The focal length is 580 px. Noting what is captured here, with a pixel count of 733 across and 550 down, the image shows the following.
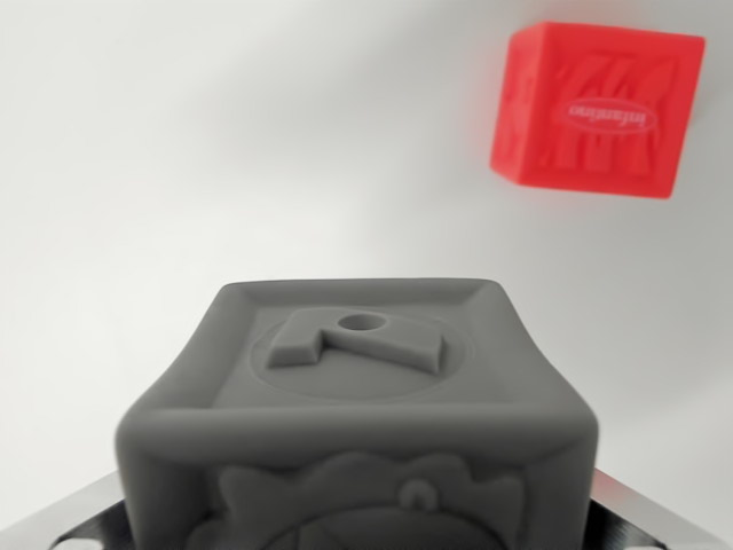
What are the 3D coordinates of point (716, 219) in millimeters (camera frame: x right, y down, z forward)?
(150, -25, 257)

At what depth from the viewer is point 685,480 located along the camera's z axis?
29.7cm

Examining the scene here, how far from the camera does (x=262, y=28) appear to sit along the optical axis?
0.237 m

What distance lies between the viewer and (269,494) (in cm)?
7.0

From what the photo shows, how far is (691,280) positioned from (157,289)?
24.5 centimetres

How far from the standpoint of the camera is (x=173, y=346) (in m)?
0.278

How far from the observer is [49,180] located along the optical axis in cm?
25.6

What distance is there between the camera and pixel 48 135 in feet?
0.822

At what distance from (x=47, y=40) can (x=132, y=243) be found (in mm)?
89

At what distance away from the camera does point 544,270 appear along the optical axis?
26.5cm

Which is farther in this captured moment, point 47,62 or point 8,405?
point 8,405

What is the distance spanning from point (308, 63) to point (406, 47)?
41 millimetres

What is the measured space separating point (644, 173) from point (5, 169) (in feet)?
0.853

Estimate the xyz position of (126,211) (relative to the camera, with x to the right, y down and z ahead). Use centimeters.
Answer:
(-11.1, -2.9, 26.0)

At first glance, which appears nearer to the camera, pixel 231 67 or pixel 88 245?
pixel 231 67

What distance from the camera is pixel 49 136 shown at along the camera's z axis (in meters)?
0.251

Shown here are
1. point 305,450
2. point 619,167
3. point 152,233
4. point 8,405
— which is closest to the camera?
point 305,450

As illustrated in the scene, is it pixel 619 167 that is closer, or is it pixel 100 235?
pixel 619 167

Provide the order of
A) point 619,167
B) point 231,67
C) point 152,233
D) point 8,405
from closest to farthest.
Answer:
1. point 619,167
2. point 231,67
3. point 152,233
4. point 8,405

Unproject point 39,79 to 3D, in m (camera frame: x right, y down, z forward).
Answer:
(-0.140, -0.082, 0.244)

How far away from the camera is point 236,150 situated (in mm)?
251

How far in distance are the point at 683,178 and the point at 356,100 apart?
14.4 cm

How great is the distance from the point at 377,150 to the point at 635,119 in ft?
0.335
